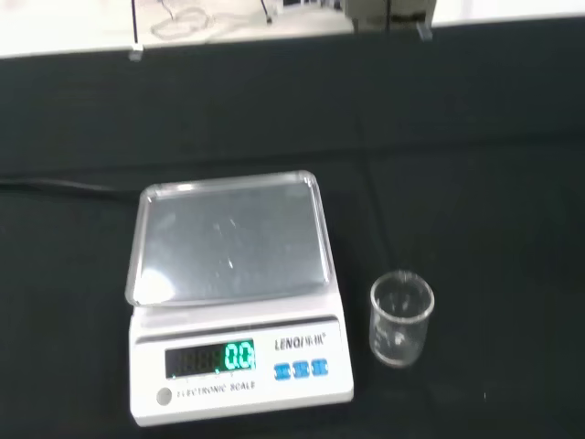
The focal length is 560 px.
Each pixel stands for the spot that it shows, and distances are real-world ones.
- the spot at pixel [222, 25] / the spot at pixel [93, 174] distance: 210.5 cm
- closer: the spot at pixel [93, 174] or the spot at pixel [124, 77]: the spot at pixel [93, 174]
- the spot at pixel [523, 240] or the spot at pixel [222, 25] farther away: the spot at pixel [222, 25]
